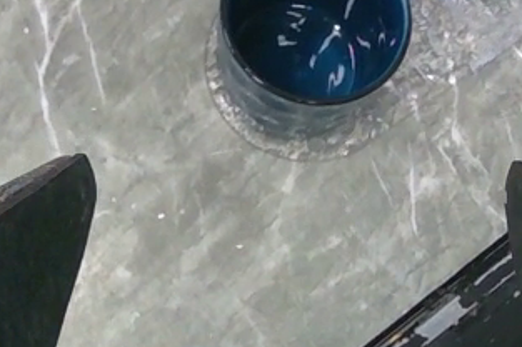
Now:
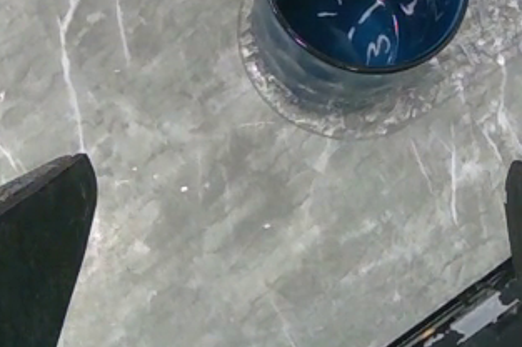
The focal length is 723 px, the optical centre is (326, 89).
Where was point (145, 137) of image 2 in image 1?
[123, 170]
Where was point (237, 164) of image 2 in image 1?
[209, 190]
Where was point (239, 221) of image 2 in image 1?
[213, 243]
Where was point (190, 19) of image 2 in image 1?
[160, 56]
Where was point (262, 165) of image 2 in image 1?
[233, 190]
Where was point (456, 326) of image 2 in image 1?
[420, 330]
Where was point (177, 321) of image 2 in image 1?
[160, 339]
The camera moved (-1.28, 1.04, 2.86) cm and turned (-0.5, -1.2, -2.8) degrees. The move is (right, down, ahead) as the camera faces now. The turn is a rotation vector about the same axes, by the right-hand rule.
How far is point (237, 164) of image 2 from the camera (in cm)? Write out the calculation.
Match in image 1: (209, 190)
Lens distortion: small
Corrected for the turn = (209, 190) rotated by (0.5, 1.2, 2.8) degrees = (220, 178)
Shift in x = 220 - 237 = -17 px
Pixels from centre = 220 - 326 = -106 px
Depth = (focal length * move right - pixels from centre * move ahead) / shift = (723 * (-1.28) - (-106) * 2.86) / (-17) = (-925.44 - (-303.16)) / (-17) = -622.28 / (-17) = 36.6 cm
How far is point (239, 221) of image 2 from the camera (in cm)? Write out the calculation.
Match in image 1: (213, 243)
Lens distortion: small
Corrected for the turn = (213, 243) rotated by (0.5, 1.2, 2.8) degrees = (221, 231)
Shift in x = 221 - 239 = -18 px
Pixels from centre = 221 - 326 = -105 px
Depth = (focal length * move right - pixels from centre * move ahead) / shift = (723 * (-1.28) - (-105) * 2.86) / (-18) = (-925.44 - (-300.3)) / (-18) = -625.14 / (-18) = 34.7 cm
